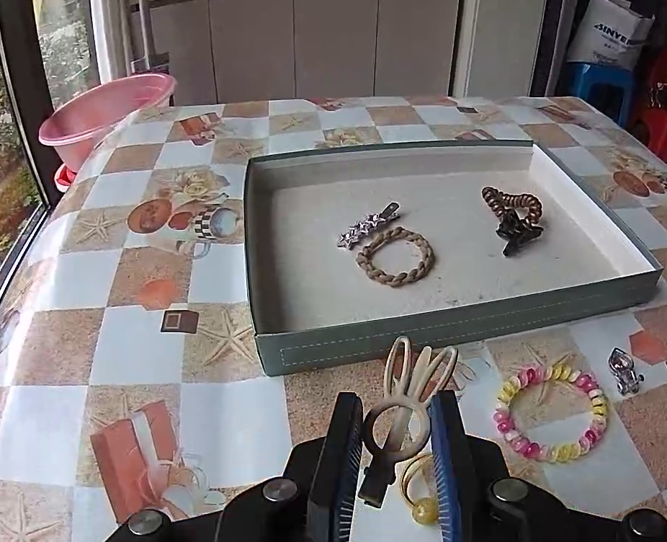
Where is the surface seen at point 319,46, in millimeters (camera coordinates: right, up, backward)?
(-71, 790, -1431)

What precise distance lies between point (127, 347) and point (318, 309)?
130mm

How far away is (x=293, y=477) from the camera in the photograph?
0.292ft

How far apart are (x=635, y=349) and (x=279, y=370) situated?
0.240 meters

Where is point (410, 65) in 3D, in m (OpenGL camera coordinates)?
(0.262, 0.761, -1.504)

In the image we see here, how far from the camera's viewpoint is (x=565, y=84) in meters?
1.487

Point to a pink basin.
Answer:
(104, 119)

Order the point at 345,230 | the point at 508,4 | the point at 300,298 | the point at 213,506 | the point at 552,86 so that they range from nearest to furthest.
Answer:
the point at 213,506, the point at 300,298, the point at 345,230, the point at 508,4, the point at 552,86

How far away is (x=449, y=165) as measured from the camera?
1.381 feet

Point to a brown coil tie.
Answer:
[511, 205]

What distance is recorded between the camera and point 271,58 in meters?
1.440

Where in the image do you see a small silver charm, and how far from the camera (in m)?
(623, 371), 0.238 m

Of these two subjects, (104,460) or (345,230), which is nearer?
(104,460)

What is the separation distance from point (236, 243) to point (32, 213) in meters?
1.064

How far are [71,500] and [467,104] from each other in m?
0.629

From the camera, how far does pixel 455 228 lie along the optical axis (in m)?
0.352

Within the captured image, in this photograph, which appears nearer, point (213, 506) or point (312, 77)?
point (213, 506)

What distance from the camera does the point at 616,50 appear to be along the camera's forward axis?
1.310 m

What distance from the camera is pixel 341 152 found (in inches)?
15.71

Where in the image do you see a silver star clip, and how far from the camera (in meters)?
[367,228], 0.342 meters

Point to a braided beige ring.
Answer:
(396, 267)

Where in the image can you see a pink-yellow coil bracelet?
[551,411]

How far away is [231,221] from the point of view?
37.5 cm
